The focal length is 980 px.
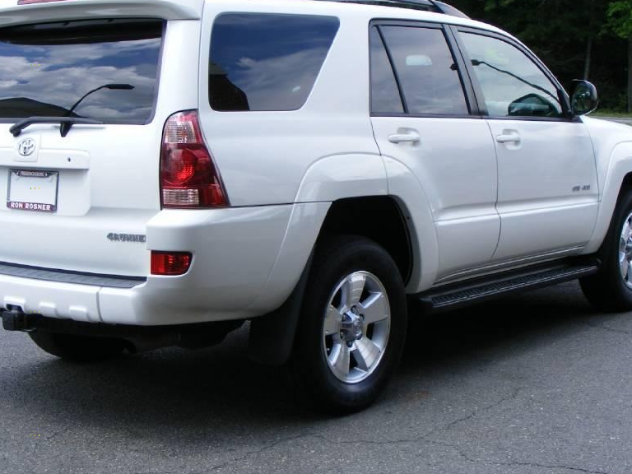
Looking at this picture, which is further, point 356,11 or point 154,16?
point 356,11

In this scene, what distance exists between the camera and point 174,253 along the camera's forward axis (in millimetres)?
3865

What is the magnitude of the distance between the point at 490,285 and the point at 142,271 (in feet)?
7.50

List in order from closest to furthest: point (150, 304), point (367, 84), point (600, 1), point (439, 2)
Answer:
point (150, 304) < point (367, 84) < point (439, 2) < point (600, 1)

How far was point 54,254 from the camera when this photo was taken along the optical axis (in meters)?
4.20

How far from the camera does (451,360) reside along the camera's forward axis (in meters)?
5.65

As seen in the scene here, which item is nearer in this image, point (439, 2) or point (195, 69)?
point (195, 69)

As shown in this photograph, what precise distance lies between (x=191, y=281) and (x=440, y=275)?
67.1 inches

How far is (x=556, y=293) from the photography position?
7.58 metres

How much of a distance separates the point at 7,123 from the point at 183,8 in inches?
41.1

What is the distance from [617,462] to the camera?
403cm

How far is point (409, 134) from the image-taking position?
4865 millimetres

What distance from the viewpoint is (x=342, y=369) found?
456 centimetres

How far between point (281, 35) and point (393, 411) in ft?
6.05

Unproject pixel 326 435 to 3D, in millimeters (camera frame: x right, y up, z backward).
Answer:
(45, -877, -4352)

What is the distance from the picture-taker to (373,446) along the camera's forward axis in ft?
13.8

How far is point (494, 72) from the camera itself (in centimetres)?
572

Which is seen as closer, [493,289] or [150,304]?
[150,304]

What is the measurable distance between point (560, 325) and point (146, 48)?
11.9ft

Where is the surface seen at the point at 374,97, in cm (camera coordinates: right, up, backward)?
(28, 68, -477)

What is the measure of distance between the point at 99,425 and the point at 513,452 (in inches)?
72.1

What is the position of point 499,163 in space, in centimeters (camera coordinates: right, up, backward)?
(101, 41, -543)

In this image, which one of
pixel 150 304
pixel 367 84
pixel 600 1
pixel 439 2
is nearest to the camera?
pixel 150 304
